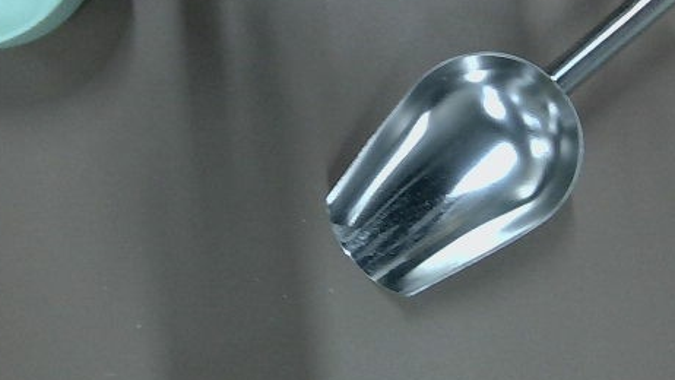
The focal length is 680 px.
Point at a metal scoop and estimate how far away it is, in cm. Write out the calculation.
Pixel: (471, 164)
Endpoints: (472, 55), (579, 161)
Size in the image = sqrt((579 - 472)^2 + (161 - 55)^2) = 151 px
Real size ≈ 7.7 cm
Distance from the camera = focal length * real size / size in the image = 680 * 7.7 / 151 = 34.7 cm
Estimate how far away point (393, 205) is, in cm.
36.9
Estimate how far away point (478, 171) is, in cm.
36.2
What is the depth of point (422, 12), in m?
0.397
